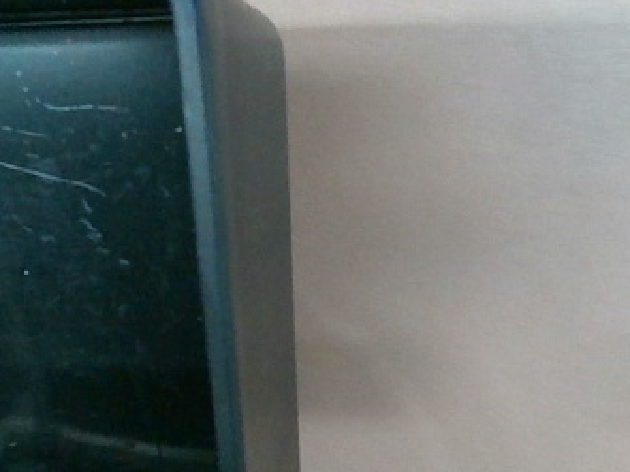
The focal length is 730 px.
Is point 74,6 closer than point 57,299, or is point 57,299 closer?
point 74,6

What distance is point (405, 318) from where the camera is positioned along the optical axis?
10.32 inches

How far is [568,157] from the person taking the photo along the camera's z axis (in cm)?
24.1

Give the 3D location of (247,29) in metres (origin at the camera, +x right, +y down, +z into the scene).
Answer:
(-0.011, -0.033, 0.121)

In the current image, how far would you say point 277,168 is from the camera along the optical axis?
153 millimetres

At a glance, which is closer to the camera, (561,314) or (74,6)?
(74,6)

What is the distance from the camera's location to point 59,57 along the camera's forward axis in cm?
18.7

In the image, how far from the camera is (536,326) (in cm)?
25.6

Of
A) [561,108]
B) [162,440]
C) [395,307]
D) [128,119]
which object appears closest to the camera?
[128,119]

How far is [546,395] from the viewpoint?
0.858 ft

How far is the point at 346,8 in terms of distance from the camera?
0.241m

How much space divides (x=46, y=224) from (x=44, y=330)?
0.032 metres

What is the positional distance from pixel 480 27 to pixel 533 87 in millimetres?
26

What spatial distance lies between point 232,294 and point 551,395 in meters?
0.192

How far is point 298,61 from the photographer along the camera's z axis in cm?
24.6

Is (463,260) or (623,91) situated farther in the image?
(463,260)

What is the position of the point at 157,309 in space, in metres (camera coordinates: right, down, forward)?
(-0.045, 0.021, 0.204)

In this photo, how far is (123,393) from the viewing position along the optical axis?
0.694 ft

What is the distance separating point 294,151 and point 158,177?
0.070 m

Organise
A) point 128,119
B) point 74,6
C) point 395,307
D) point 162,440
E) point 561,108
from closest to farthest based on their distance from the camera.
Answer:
point 74,6, point 128,119, point 162,440, point 561,108, point 395,307

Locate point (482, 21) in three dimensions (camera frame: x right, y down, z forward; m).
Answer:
(0.053, -0.067, 0.236)

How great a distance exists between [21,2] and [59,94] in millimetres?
33

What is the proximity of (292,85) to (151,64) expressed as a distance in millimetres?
70
